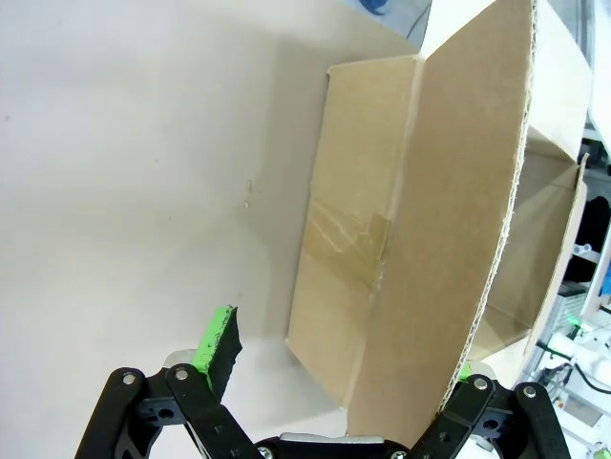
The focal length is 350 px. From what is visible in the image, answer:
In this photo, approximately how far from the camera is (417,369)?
0.12 meters

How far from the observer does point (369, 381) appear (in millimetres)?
182

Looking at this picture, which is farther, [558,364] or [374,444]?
[558,364]

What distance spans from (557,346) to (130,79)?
1.92 m

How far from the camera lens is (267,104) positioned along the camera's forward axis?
0.25 m

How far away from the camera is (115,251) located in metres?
0.22

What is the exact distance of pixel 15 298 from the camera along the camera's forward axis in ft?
0.62

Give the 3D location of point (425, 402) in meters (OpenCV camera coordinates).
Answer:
(0.044, 0.062, 0.113)

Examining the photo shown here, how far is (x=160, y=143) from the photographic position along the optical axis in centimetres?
21.9

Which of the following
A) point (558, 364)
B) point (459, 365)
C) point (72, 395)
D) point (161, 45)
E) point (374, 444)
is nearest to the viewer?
point (374, 444)

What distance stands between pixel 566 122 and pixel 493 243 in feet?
1.13

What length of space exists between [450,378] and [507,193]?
0.200 ft

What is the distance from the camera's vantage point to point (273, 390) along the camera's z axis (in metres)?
0.34

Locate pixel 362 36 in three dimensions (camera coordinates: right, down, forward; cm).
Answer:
(4.9, -17.3, 26.7)

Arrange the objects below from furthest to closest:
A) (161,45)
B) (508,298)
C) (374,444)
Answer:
1. (508,298)
2. (161,45)
3. (374,444)

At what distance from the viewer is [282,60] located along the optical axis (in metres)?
0.24

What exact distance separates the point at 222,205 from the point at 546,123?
31.6 centimetres

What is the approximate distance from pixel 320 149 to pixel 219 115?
8.6 centimetres

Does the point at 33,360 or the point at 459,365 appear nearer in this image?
the point at 459,365

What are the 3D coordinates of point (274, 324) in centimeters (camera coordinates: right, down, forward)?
(-2.9, 8.3, 31.2)

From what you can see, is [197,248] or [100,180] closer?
[100,180]

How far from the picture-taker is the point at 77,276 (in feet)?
0.70

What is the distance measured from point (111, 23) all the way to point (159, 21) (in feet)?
0.11
